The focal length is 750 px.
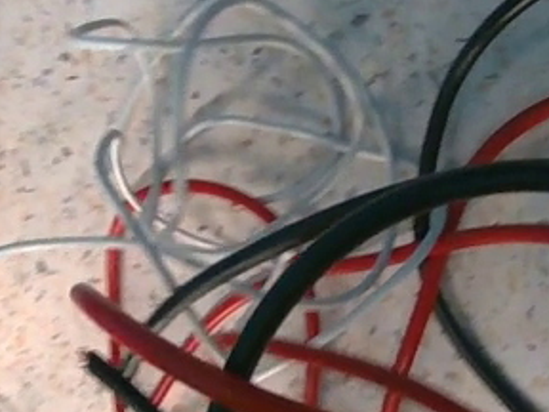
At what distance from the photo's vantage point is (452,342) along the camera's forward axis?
0.468 ft

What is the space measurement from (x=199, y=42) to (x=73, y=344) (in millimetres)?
91

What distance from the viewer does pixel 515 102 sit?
135 millimetres

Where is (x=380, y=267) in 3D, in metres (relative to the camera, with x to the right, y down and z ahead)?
(0.020, 0.012, 0.148)

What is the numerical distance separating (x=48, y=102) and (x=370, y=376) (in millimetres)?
112

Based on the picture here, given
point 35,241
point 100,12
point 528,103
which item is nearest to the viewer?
point 528,103

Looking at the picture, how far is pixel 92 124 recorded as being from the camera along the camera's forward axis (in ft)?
0.623

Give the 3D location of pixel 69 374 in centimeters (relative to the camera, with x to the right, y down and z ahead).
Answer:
(-5.8, 4.8, 20.5)

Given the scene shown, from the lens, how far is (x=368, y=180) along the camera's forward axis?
0.151 meters

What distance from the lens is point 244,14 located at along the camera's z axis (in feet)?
0.532

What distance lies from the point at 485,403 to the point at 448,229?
3.4cm

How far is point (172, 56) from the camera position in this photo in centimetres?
17.4

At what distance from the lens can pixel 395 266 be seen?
148mm

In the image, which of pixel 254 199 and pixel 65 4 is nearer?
pixel 254 199

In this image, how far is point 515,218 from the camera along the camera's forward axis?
13.7 cm

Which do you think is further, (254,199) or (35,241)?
(35,241)

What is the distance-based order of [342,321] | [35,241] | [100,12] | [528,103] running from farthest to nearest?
[35,241]
[100,12]
[342,321]
[528,103]

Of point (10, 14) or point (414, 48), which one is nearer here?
point (414, 48)

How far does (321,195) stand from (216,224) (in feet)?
0.092

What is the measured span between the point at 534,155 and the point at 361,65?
3.7cm

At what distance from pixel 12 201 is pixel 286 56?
0.098 metres

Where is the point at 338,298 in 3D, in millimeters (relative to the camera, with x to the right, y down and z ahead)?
(13, 19, 154)

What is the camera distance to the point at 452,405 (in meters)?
0.142
